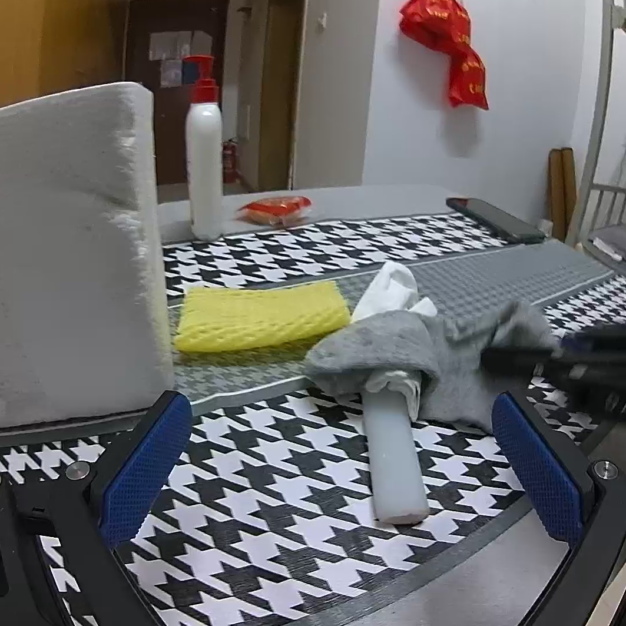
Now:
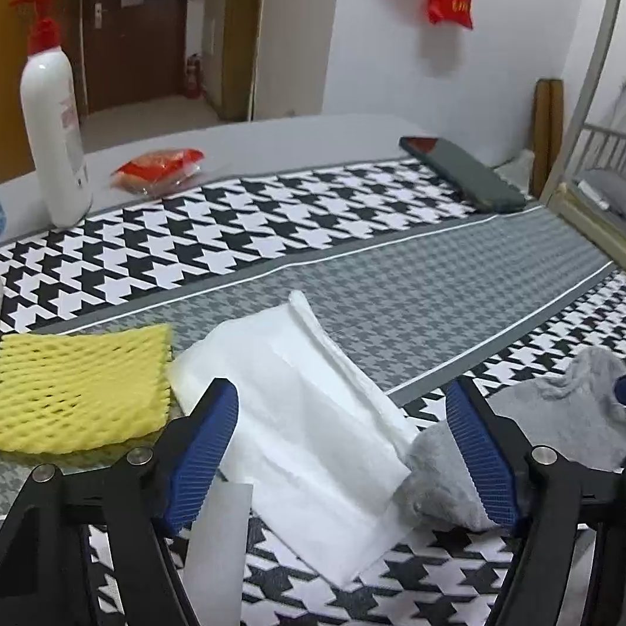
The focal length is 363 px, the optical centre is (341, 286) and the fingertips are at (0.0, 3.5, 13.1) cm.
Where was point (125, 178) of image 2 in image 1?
[251, 213]
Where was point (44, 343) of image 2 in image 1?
[228, 292]
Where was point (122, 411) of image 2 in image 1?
[315, 316]
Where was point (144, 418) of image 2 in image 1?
[333, 321]
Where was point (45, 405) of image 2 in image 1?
[243, 319]
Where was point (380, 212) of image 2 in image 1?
[444, 242]
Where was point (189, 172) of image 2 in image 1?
[302, 214]
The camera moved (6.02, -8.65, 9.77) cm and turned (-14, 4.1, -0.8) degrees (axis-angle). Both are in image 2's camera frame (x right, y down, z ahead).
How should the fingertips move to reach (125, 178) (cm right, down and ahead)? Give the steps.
Match in image 1: (251, 213)
Lens distortion: too large to triangulate
Estimated depth ≈ 26.9 cm
Right of the camera ≈ -19.0 cm
Down from the camera ≈ -9.6 cm
From the fingertips = (right, down, depth) - fingertips = (-19.0, -9.6, 26.9) - (0.0, 3.5, 13.1) = (-19.0, -13.1, 13.8) cm
Between the fingers? no
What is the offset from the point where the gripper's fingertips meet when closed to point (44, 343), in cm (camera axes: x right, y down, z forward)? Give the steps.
Match in image 1: (228, 292)
Lens distortion: too large to triangulate
Estimated depth ≈ 13.9 cm
Right of the camera ≈ -15.3 cm
Down from the camera ≈ 2.9 cm
From the fingertips = (right, down, depth) - fingertips = (-15.3, 2.9, 13.9) - (0.0, 3.5, 13.1) = (-15.3, -0.6, 0.8) cm
Between the fingers? no
